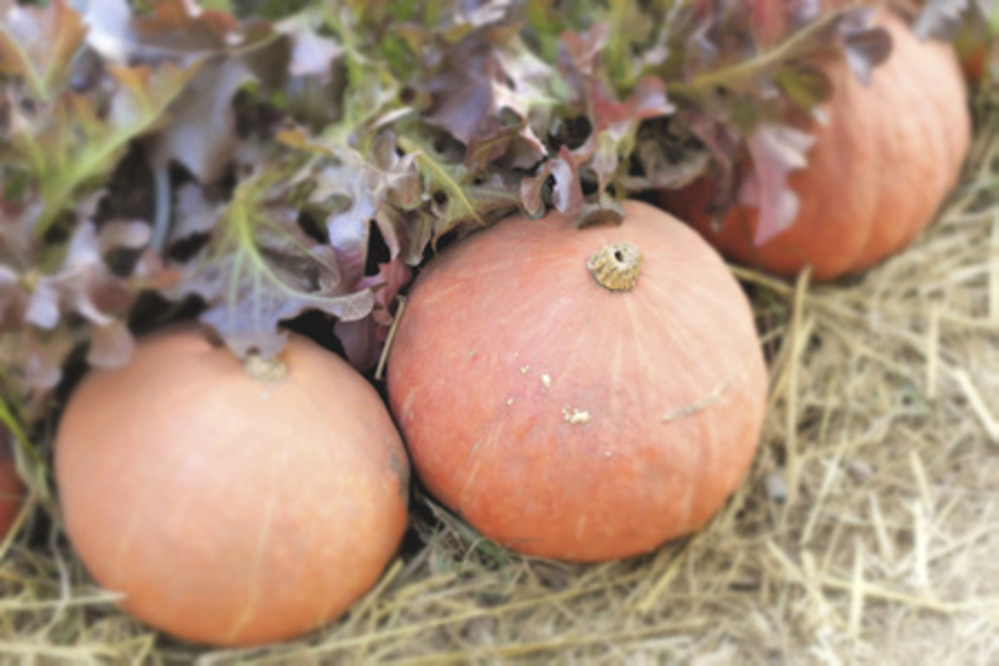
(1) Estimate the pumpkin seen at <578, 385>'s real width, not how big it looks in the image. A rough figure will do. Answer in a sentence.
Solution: It's about 8in across.
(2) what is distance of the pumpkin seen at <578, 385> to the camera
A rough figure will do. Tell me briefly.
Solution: Close to 35in.
